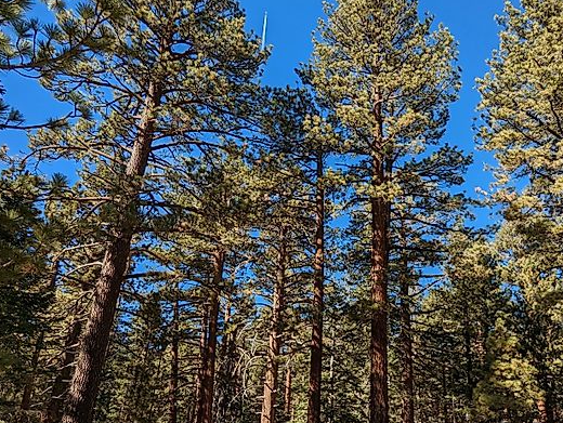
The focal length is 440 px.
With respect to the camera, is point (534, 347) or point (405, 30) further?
point (534, 347)

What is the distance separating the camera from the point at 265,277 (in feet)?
52.5

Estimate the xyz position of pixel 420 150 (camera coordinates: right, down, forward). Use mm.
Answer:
(4667, -1994, 14383)

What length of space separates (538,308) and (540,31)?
10372 mm

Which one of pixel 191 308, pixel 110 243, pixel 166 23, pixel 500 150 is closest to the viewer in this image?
pixel 110 243

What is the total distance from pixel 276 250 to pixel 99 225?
798 centimetres

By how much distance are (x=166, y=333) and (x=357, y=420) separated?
1476cm

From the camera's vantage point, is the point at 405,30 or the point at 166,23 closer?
the point at 166,23

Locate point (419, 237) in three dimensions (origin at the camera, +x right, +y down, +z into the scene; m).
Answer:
(5.58, 1.05, 17.00)

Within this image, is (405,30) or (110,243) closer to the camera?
(110,243)

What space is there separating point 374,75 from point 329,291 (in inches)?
315

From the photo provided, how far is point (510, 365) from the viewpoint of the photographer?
1666 cm

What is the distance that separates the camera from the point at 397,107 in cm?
1567

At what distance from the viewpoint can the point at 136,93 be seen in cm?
1211

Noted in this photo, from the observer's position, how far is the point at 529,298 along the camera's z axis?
13652 millimetres

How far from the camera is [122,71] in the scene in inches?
486

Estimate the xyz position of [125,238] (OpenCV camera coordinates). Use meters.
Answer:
(-3.39, 0.66, 10.34)

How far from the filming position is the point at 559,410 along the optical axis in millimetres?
37301

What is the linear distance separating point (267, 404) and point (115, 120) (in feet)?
31.9

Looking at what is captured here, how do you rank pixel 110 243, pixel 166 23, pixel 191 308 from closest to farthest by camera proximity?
1. pixel 110 243
2. pixel 166 23
3. pixel 191 308

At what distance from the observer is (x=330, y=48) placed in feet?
55.3

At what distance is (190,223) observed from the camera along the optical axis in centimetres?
1031

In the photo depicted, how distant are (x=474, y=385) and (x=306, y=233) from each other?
40.7ft
